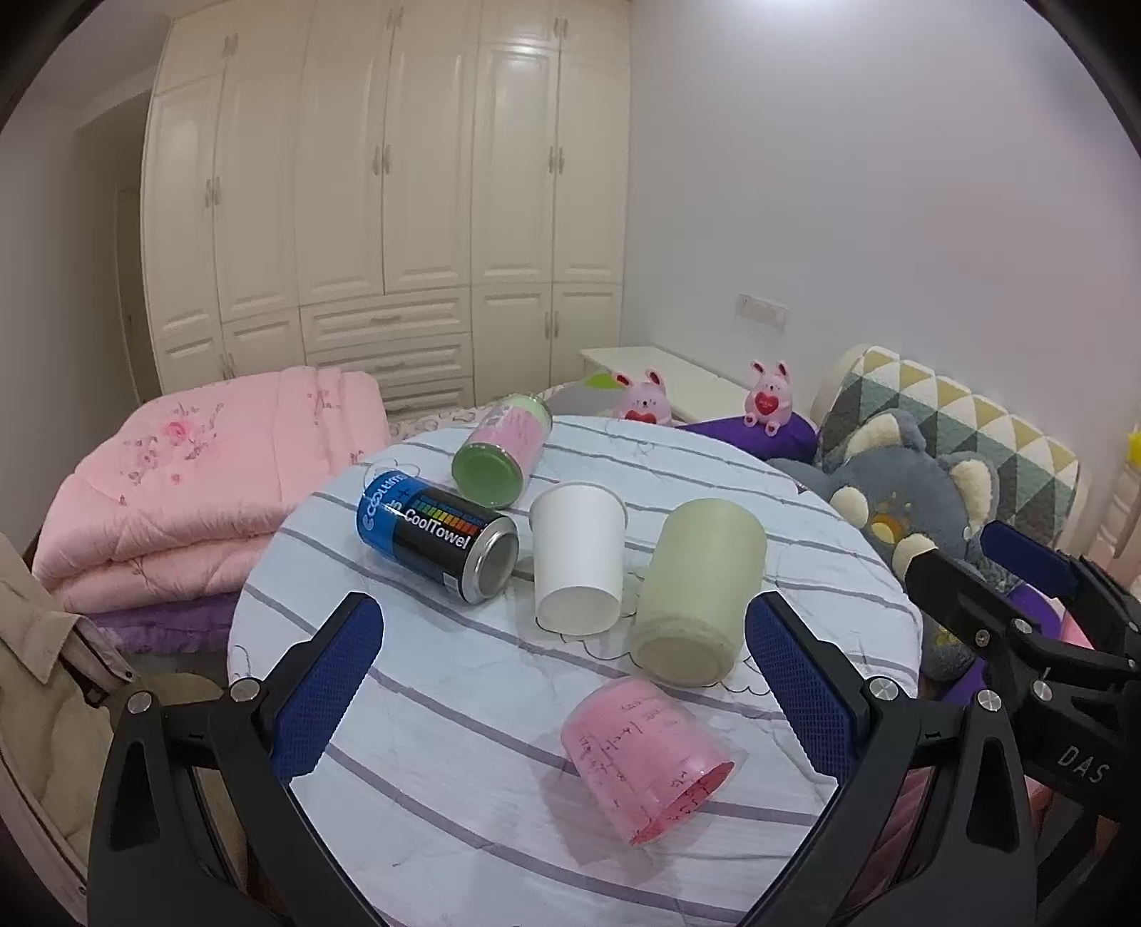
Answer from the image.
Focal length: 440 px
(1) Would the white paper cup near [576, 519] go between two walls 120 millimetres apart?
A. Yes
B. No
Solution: A
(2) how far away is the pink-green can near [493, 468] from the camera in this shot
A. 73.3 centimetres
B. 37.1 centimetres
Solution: B
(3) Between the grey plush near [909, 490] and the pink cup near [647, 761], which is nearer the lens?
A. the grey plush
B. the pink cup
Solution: B
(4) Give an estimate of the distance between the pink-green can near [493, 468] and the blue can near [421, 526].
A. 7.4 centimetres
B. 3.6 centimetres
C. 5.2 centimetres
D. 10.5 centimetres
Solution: D
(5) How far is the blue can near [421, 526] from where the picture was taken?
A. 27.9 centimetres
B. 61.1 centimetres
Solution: A
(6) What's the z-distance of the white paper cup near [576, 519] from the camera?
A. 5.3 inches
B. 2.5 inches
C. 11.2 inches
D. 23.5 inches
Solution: C
